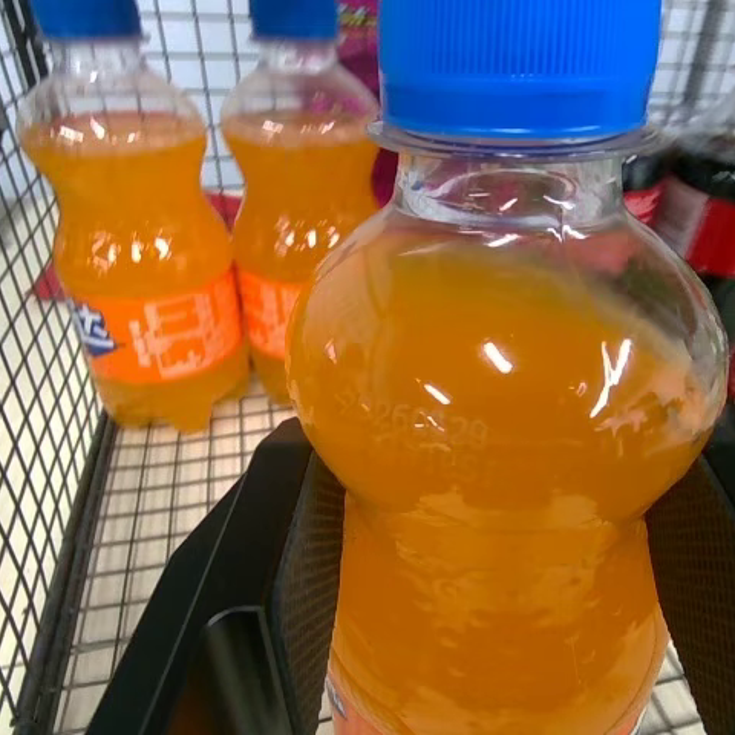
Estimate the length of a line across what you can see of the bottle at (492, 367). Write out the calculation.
True span ≈ 5.3 cm
Opposite edges: (288, 367), (725, 367)
Span in the image = 725 - 288 = 437 px
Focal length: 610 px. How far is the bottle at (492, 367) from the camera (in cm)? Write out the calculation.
Depth = focal length · true span / span in the image = 610 · 5.3 / 437 = 7.4 cm
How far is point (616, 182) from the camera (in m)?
0.070
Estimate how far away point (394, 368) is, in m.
0.066
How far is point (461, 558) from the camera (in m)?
0.077
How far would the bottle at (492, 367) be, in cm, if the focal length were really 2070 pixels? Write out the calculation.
Depth = focal length · true span / span in the image = 2070 · 5.3 / 437 = 25.1 cm
